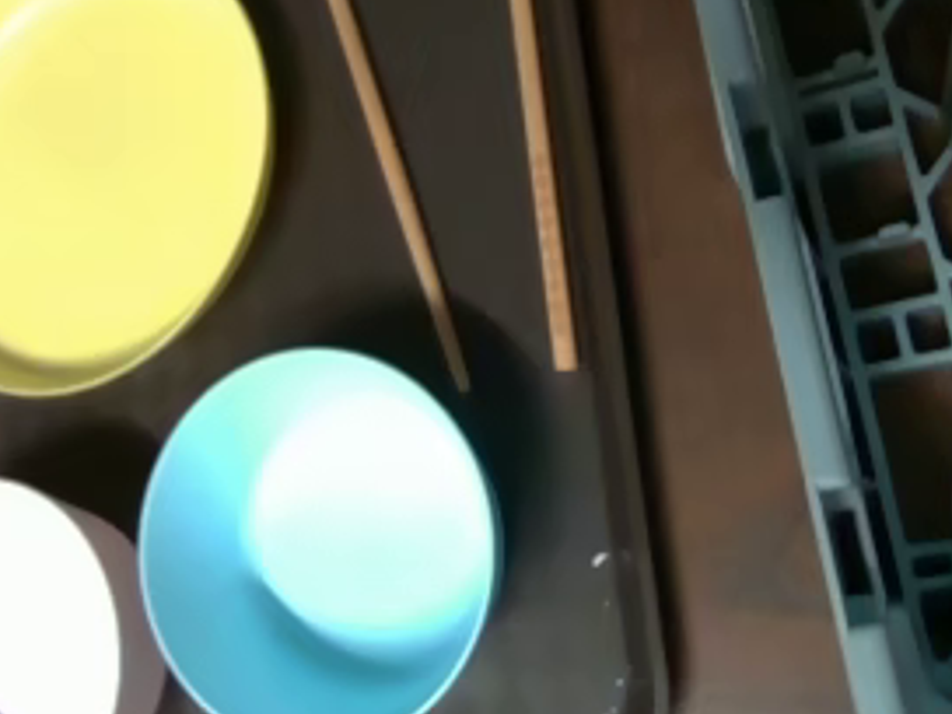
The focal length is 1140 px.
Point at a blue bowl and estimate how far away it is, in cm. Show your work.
Location: (316, 533)
Edges: (141, 553), (495, 553)
Apparent span = 495 − 141 = 354 px
Real span ≈ 11.2 cm
Depth = focal length × real span ÷ apparent span = 1140 × 11.2 ÷ 354 = 36.1 cm
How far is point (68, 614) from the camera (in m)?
0.413
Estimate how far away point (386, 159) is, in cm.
39.6
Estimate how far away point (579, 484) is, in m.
0.357
